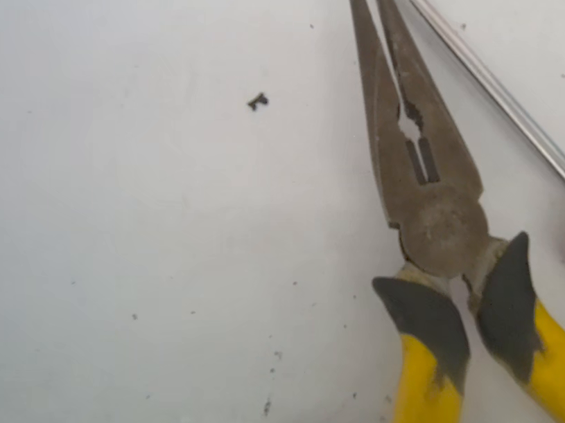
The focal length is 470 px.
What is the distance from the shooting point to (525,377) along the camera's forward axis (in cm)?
8.2

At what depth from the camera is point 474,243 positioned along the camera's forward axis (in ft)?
0.292

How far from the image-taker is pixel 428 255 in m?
0.091

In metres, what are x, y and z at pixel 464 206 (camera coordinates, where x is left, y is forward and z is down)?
(-0.038, 0.091, -0.001)

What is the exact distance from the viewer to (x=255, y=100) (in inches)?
5.16

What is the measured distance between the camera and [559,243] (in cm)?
10.7

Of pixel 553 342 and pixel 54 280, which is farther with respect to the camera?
pixel 54 280

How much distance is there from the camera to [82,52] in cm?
14.4

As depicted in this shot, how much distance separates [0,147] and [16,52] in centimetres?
2.4

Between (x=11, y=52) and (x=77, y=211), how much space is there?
0.045 metres

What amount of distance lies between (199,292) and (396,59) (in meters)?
0.072

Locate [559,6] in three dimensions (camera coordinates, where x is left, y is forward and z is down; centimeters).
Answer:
(-7.7, 11.5, -5.4)

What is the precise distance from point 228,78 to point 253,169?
0.024 m

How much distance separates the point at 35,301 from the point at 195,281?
0.038 metres

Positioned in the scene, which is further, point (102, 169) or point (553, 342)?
point (102, 169)

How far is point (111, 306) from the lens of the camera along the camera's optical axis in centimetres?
13.2

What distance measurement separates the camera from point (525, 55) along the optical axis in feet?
0.379

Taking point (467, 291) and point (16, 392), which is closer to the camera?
point (467, 291)

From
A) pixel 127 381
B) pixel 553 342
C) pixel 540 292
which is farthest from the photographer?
pixel 127 381

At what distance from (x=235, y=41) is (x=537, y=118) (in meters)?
0.084

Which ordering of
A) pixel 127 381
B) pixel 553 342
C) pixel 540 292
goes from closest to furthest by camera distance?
pixel 553 342, pixel 540 292, pixel 127 381

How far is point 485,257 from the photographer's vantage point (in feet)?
0.289

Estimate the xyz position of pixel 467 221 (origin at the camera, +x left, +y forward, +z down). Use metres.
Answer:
(-0.038, 0.090, 0.002)
